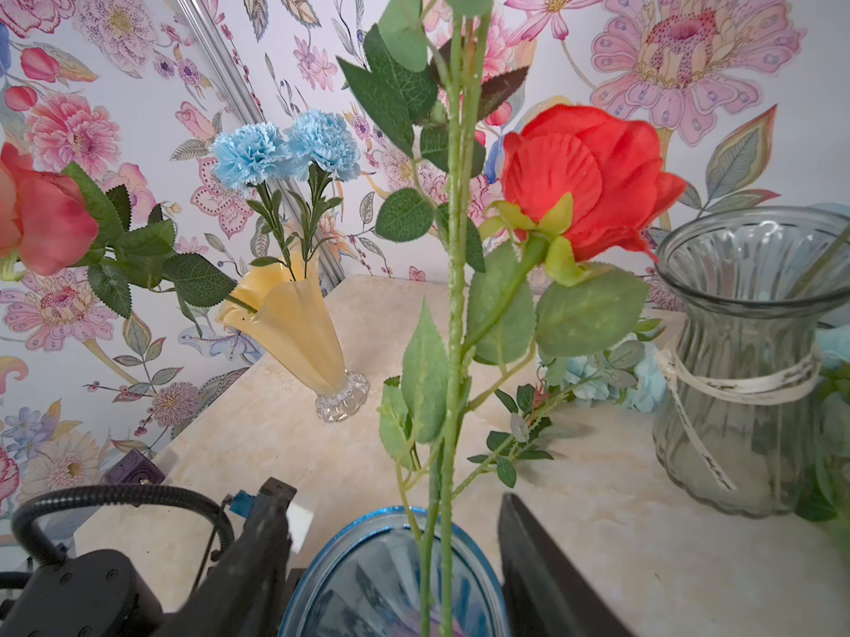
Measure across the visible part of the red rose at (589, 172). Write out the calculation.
Actual size ≈ 6.8 cm
Opposite edges: (530, 122), (649, 224)
Size in pixels = √((649 - 530)² + (224 - 122)²) = 157 px
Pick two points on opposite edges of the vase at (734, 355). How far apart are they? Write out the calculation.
Actual size ≈ 22.0 cm
Opposite edges: (684, 487), (792, 207)
Size in pixels = √((792 - 684)² + (487 - 207)²) = 300 px
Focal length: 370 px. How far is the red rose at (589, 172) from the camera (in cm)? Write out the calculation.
Distance = focal length · actual size / size in pixels = 370 · 6.8 / 157 = 16.0 cm
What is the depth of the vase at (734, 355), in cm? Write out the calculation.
Distance = focal length · actual size / size in pixels = 370 · 22.0 / 300 = 27.1 cm
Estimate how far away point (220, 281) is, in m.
0.285
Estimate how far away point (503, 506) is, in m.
0.096
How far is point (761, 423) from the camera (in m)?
0.245
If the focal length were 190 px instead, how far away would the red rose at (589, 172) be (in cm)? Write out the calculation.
Distance = focal length · actual size / size in pixels = 190 · 6.8 / 157 = 8.2 cm
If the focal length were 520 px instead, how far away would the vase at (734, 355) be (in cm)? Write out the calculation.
Distance = focal length · actual size / size in pixels = 520 · 22.0 / 300 = 38.1 cm
